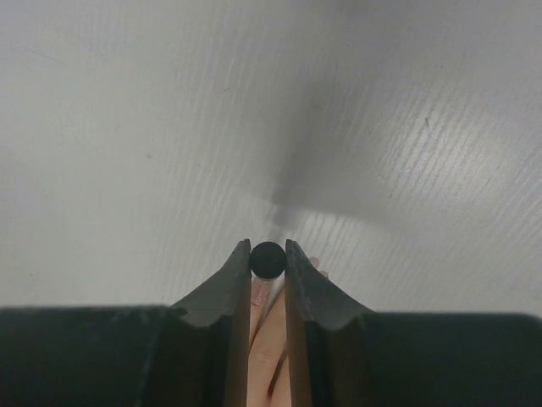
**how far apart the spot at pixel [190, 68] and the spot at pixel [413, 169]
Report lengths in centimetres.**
11.5cm.

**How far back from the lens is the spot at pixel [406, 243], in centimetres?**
16.6cm.

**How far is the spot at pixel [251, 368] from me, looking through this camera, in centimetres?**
19.6cm.

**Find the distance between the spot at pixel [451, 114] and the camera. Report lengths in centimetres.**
13.9cm.

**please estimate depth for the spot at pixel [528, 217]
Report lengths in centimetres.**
14.8cm.

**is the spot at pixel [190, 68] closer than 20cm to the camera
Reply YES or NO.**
YES.

